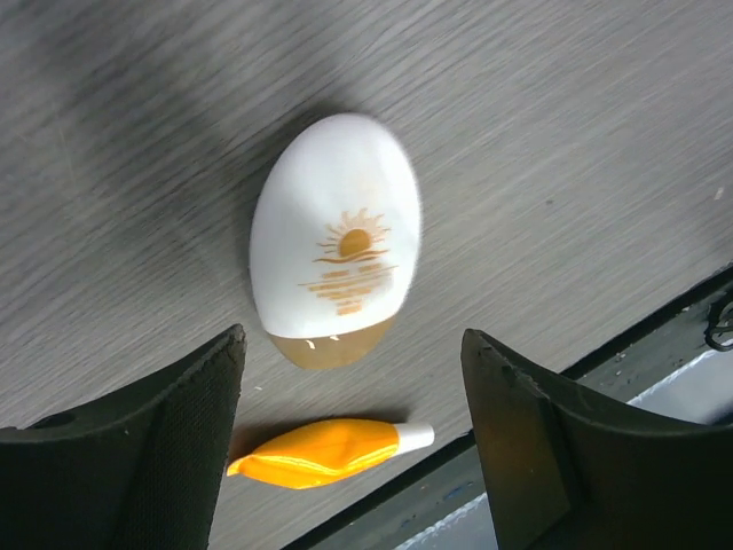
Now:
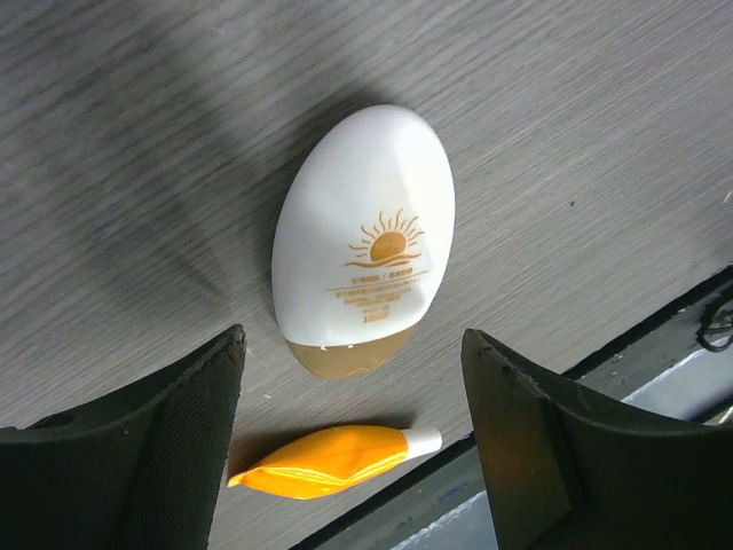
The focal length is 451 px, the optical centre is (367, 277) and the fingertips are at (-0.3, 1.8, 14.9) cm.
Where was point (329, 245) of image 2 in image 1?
[299, 244]
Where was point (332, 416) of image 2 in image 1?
[324, 409]
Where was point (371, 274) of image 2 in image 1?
[341, 269]
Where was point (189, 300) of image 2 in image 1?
[177, 296]
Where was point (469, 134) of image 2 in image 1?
[434, 138]
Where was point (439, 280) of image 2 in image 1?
[409, 275]
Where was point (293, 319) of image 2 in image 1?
[272, 313]
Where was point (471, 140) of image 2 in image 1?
[436, 143]
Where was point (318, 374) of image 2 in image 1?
[301, 365]
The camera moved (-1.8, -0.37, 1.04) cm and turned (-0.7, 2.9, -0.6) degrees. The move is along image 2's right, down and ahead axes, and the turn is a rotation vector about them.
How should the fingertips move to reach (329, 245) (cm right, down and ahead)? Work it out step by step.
Same point in image 1: (299, 244)
Lens distortion: small
Without the rotation = (299, 244) rotated by (0.7, -2.9, 0.6) degrees = (276, 237)
Shift in x = 276 - 329 = -53 px
Pixels from centre = 276 - 367 = -91 px
Depth = (focal length * move right - pixels from centre * move ahead) / shift = (451 * (-1.8) - (-91) * 1.04) / (-53) = (-811.8 - (-94.64)) / (-53) = -717.16 / (-53) = 13.5 cm
Right of the camera = (x - centre x) * depth / focal length = (329 - 367) * 13.5 / 451 = -1.1 cm
Down from the camera = (y - centre y) * depth / focal length = (245 - 277) * 13.5 / 451 = -1.0 cm
Offset = (right, down, depth) - fingertips = (-1.1, -1.0, 13.5) - (-0.3, 1.8, 14.9) = (-0.8, -2.8, -1.4) cm
Would the fingertips close on that exact spot? no
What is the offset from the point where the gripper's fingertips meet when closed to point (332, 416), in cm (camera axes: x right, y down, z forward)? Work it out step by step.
Same point in image 1: (324, 409)
Lens distortion: small
Without the rotation = (324, 409) rotated by (0.7, -2.9, 0.6) degrees = (300, 403)
Shift in x = 300 - 332 = -32 px
Pixels from centre = 300 - 367 = -67 px
Depth = (focal length * move right - pixels from centre * move ahead) / shift = (451 * (-1.8) - (-67) * 1.04) / (-32) = (-811.8 - (-69.68)) / (-32) = -742.12 / (-32) = 23.2 cm
Right of the camera = (x - centre x) * depth / focal length = (332 - 367) * 23.2 / 451 = -1.8 cm
Down from the camera = (y - centre y) * depth / focal length = (416 - 277) * 23.2 / 451 = 7.2 cm
Offset = (right, down, depth) - fingertips = (-1.8, 7.2, 23.2) - (-0.3, 1.8, 14.9) = (-1.5, 5.4, 8.3) cm
Would the fingertips close on that exact spot? no
